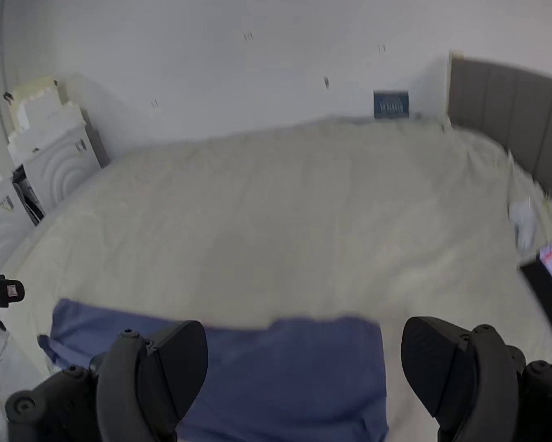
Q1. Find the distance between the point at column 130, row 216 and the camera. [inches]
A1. 24.8 in

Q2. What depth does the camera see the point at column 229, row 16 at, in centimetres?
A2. 81.7 cm

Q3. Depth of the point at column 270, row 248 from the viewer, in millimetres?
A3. 423 mm

